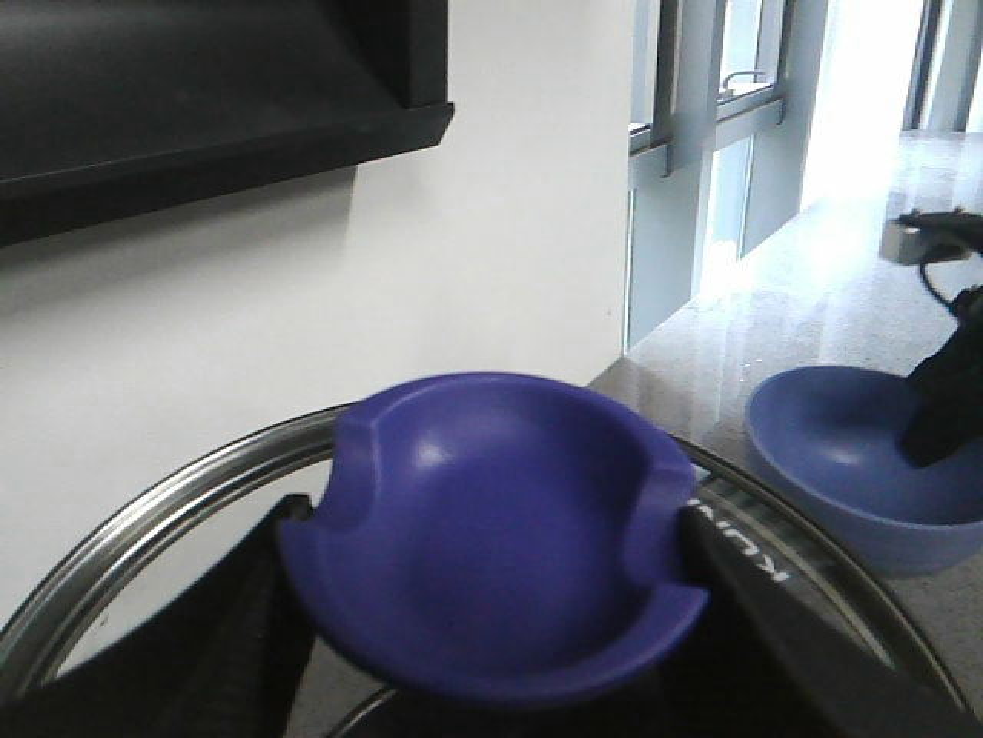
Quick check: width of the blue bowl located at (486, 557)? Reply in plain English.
The breadth of the blue bowl located at (486, 557) is about 5.4 cm.

